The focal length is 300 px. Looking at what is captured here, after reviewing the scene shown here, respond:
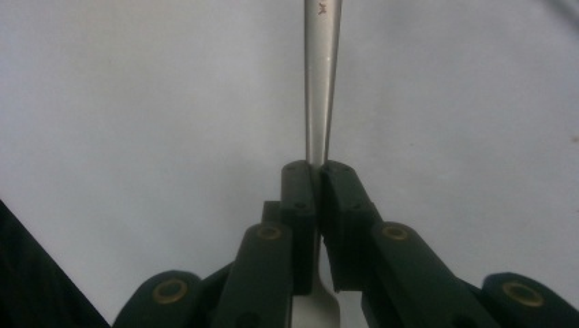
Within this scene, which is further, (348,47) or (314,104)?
(348,47)

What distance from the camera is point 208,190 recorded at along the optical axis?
14.2cm

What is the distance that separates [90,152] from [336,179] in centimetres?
12.7

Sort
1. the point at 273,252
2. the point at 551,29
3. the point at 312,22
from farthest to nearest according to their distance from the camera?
the point at 551,29, the point at 312,22, the point at 273,252

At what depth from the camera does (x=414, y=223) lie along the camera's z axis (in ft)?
0.444

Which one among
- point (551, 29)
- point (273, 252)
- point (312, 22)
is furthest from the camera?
point (551, 29)

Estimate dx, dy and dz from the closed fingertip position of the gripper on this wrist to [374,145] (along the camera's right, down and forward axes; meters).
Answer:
(0.030, -0.015, 0.024)

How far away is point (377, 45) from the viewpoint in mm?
136

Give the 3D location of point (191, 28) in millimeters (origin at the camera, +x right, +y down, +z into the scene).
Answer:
(-47, -65, 142)

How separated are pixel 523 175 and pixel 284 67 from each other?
0.119 m

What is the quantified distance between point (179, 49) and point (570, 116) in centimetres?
18.0

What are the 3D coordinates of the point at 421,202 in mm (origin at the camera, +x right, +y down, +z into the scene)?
(60, 18, 135)

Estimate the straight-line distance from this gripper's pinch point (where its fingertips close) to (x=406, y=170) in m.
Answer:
0.050

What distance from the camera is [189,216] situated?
14.3cm

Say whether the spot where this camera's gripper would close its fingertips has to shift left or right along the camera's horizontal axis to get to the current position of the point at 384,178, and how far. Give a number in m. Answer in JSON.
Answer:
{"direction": "right", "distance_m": 0.035}

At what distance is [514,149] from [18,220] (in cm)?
24.1

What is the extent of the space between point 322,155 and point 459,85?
8.4 centimetres

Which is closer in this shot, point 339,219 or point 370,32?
point 339,219

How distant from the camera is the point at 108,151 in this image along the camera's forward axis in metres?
0.146

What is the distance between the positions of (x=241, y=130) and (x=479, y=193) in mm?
113

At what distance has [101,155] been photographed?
0.146 m

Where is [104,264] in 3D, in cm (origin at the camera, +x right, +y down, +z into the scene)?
(-9.2, 5.0, 14.7)

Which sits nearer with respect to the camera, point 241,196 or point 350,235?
point 350,235

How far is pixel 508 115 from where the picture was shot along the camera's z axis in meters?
0.132

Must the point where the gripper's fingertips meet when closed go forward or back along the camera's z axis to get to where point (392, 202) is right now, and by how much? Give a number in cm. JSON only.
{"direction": "forward", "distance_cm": 2.4}

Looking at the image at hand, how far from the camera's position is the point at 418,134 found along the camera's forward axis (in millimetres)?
135

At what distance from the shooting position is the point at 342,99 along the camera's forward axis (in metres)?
0.137
